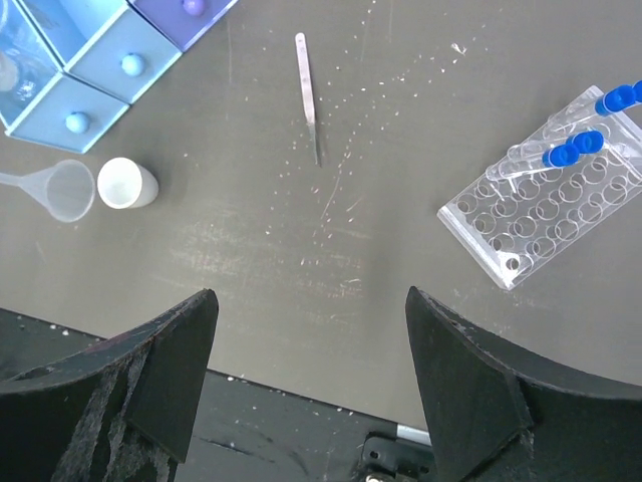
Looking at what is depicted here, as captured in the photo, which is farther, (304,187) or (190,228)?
(190,228)

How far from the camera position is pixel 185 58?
37.4cm

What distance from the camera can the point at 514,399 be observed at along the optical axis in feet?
0.229

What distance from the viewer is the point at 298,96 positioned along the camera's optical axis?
0.350 m

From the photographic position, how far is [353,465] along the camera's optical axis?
0.331 meters

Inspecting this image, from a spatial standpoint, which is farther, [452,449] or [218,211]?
[218,211]

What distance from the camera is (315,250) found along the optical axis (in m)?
0.343

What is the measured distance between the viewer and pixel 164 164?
0.379 m

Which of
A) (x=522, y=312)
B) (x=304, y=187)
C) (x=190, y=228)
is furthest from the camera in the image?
(x=190, y=228)

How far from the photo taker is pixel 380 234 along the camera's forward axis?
331 mm

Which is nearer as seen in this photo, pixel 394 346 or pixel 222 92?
pixel 394 346

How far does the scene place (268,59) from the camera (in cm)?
35.7

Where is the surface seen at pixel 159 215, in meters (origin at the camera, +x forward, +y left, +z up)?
(0.379, 0.156, 0.028)

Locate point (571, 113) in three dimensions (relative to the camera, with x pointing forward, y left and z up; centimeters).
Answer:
(28.0, -18.0, 9.4)

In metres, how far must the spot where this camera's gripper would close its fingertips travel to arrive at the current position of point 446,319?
0.055

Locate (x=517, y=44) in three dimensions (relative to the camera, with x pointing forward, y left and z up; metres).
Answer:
(0.309, -0.156, 0.159)

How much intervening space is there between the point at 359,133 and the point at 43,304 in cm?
36.7

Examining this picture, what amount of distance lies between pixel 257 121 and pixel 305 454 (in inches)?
11.74

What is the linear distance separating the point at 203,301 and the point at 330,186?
0.227m

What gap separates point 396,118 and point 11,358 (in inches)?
18.14

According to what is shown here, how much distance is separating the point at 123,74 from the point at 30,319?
0.895ft

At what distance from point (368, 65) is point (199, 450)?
0.378 m

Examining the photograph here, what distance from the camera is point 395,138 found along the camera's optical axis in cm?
32.9

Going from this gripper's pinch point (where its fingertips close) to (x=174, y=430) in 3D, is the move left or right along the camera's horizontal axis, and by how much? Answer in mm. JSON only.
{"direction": "left", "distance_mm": 36}

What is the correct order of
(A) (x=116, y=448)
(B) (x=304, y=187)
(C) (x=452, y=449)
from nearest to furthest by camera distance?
(A) (x=116, y=448) → (C) (x=452, y=449) → (B) (x=304, y=187)

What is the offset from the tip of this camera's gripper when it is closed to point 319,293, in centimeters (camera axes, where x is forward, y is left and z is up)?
(19.3, -0.2, -2.3)

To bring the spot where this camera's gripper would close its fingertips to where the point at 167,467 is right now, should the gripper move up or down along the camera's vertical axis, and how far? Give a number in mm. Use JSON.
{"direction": "down", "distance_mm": 38}
